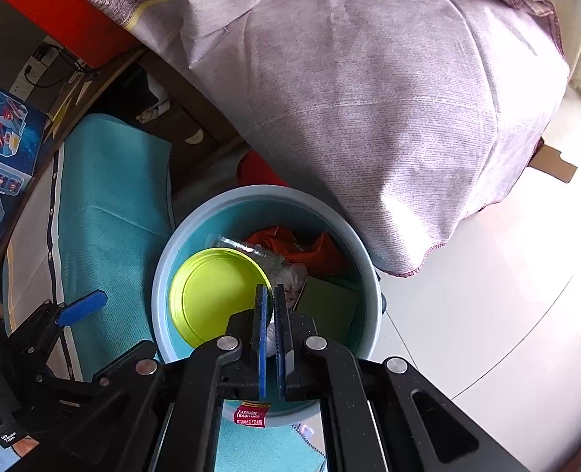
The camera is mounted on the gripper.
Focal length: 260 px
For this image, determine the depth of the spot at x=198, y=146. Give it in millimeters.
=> About 583 mm.
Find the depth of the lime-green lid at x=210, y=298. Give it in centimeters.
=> About 12.9 cm.
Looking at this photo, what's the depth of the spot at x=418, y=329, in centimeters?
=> About 54.3 cm.
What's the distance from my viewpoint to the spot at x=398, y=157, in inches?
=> About 7.1 in.
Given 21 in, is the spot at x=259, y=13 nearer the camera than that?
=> Yep.
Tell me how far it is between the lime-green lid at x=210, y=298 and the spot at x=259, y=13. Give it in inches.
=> About 12.9 in.
